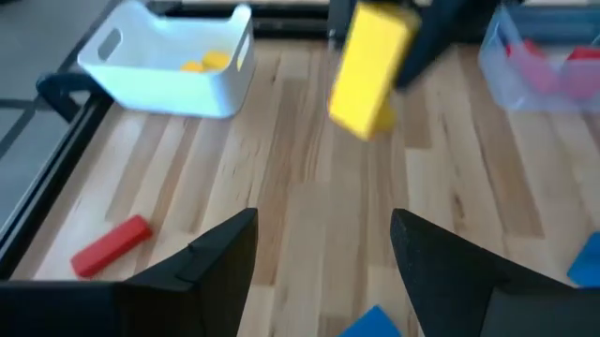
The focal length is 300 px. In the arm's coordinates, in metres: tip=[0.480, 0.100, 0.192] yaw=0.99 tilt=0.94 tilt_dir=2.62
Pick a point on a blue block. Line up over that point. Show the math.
Blue block: pixel (584, 271)
Spot straight below the gripper: (331, 313)
Error right in the picture ≈ 0.222 m
Error up in the picture ≈ 0.028 m
Picture right, in the arm's axes = (cos(yaw), sin(yaw)) = (cos(0.99), sin(0.99)) = (0.549, 0.836)
Picture up, in the arm's axes = (-sin(yaw), cos(yaw)) = (-0.836, 0.549)
Move = error right × picture right + error up × picture up = 0.222 × (0.549, 0.836) + 0.028 × (-0.836, 0.549) = (0.098, 0.201) m
Goal = tip + move = (0.480, 0.100) + (0.098, 0.201) = (0.578, 0.301) m
Distance to move = √(0.098² + 0.201²) = 0.224 m
Lined up to begin with (within 0.02 m)? 0.224 ≥ 0.02, so no
